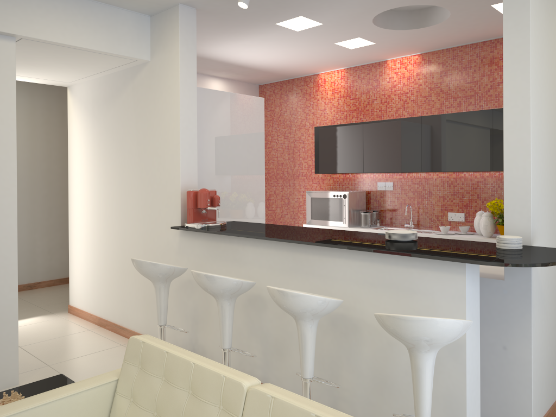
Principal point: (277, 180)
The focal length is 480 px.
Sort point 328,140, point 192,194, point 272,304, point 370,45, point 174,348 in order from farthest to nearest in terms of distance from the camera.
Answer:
point 328,140 > point 370,45 > point 192,194 > point 272,304 > point 174,348

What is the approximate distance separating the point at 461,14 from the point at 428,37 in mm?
736

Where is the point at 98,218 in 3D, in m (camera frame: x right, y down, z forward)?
(-2.01, 0.43, 5.36)

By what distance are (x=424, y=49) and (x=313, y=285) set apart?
12.6 ft

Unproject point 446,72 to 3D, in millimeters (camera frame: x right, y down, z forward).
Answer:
(2033, -1302, 5816)

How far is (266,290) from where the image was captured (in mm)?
3559

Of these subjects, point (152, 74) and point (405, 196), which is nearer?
point (152, 74)

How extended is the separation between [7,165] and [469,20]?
4424 mm

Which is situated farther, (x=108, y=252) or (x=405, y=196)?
(x=405, y=196)

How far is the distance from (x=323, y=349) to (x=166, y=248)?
188cm

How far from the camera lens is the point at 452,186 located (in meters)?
5.77

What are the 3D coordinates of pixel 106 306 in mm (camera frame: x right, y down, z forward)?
(-1876, 1380, 5248)

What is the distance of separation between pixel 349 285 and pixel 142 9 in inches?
124

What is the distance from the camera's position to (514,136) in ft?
9.71

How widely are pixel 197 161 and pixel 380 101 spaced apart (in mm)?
2932

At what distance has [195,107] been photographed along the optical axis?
4406mm

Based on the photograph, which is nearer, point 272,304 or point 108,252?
point 272,304

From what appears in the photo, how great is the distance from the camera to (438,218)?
5.89 m

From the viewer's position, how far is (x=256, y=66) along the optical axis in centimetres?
672

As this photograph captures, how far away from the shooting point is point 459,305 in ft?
8.41

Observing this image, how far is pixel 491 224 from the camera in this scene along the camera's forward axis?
5079 millimetres

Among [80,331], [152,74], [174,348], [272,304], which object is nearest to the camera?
[174,348]

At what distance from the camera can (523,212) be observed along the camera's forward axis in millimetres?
2928
